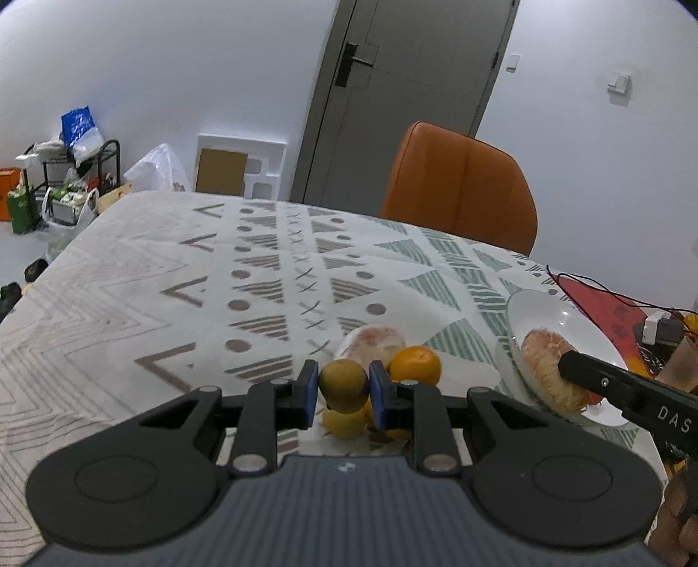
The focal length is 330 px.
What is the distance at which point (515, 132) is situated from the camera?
4.021ft

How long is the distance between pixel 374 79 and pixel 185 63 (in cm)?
92.9

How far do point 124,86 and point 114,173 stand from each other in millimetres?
486

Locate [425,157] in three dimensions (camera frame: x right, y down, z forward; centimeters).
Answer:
(17.8, -29.6, 66.1)

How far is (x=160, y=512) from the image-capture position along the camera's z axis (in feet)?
0.131

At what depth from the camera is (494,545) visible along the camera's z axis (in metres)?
0.035

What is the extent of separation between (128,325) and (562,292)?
22.31 inches

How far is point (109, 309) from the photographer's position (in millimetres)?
216

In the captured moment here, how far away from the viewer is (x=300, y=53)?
3.962ft

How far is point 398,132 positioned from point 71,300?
5.302 feet

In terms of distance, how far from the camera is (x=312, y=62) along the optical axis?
1.241m

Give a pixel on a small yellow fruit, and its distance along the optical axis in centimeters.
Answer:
[345,422], 18.8 centimeters

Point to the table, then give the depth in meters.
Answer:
[131,297], 0.235 meters

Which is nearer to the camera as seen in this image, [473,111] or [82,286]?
[82,286]

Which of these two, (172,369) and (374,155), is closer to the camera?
(172,369)

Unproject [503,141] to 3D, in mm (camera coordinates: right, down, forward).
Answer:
(764, -721, 1315)

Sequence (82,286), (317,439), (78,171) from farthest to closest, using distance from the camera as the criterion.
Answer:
(78,171), (82,286), (317,439)

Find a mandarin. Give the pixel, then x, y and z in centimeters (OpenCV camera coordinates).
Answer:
(415, 364), at (5.1, 5.3, 22.7)

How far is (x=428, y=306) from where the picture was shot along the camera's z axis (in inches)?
12.83

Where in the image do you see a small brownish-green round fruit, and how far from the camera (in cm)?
[343, 386], 12.9 cm

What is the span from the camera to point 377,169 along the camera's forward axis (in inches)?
63.41
